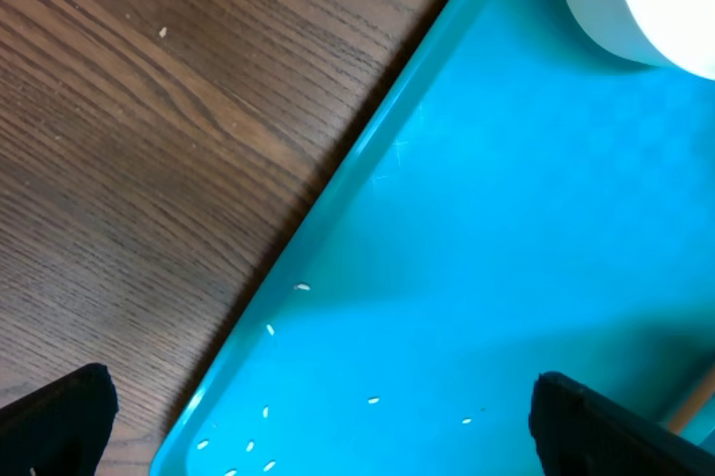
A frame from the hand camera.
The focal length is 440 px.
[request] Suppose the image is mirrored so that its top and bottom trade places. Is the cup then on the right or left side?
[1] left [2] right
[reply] 2
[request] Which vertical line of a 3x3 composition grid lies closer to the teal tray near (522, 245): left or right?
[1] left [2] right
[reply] 2
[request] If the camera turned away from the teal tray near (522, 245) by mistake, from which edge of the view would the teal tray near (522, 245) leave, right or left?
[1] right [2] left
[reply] 1
